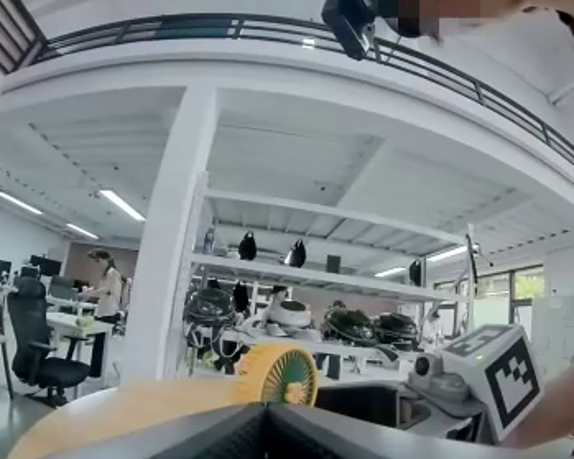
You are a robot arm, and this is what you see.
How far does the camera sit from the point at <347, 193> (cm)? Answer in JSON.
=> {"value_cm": 305.0}
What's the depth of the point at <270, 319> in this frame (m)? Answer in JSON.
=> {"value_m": 1.535}
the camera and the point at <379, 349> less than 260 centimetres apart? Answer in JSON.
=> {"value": true}
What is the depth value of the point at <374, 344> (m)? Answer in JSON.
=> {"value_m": 1.458}
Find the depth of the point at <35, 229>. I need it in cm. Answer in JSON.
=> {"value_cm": 424.3}
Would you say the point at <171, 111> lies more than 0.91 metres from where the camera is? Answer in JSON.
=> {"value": true}
